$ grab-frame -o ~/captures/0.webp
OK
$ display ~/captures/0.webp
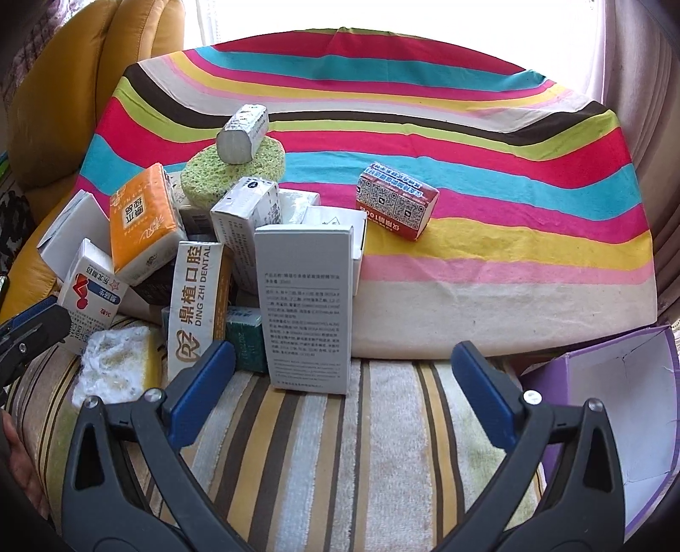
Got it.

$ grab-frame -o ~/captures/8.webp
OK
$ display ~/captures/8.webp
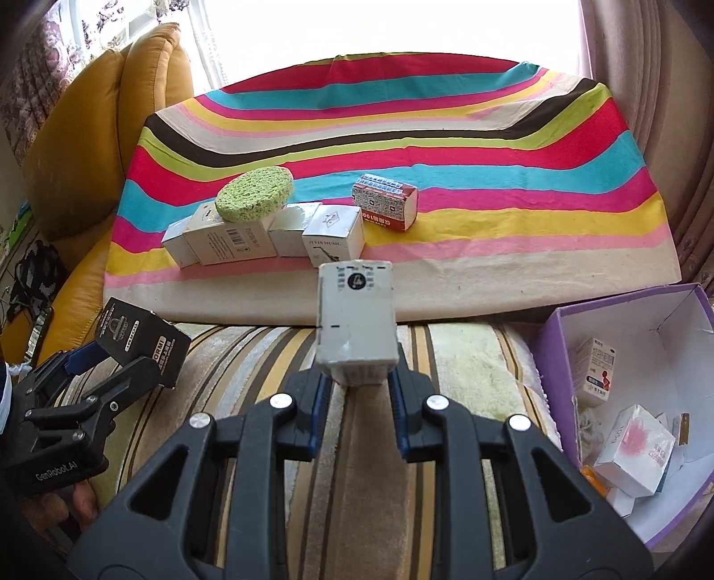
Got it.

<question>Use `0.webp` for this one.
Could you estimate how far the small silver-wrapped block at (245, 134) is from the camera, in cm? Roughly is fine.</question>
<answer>The small silver-wrapped block at (245, 134) sits about 14 centimeters away.</answer>
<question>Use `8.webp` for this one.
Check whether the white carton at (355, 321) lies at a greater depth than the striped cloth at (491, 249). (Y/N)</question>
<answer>N</answer>
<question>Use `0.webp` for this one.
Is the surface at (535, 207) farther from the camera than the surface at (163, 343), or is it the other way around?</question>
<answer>The surface at (535, 207) is farther.</answer>
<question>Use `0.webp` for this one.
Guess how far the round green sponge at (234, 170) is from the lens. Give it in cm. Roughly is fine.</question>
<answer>Roughly 15 centimeters from the viewpoint.</answer>
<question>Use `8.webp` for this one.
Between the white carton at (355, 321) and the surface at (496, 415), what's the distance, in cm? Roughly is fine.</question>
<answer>I'd say 10 centimeters.</answer>
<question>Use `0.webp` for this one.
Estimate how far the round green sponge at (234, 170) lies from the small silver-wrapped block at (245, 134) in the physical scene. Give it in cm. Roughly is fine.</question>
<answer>I'd say 3 centimeters.</answer>
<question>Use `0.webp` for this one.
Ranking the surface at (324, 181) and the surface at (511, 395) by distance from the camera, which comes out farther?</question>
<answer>The surface at (324, 181) is the farther one.</answer>
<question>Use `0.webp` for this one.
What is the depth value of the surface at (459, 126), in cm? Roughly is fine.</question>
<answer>36 centimeters from the camera.</answer>
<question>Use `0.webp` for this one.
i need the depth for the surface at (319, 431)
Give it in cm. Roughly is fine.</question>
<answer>Somewhere near 10 centimeters.</answer>
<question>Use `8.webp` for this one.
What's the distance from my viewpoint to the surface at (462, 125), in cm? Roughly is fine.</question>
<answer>The surface at (462, 125) sits about 44 centimeters away.</answer>
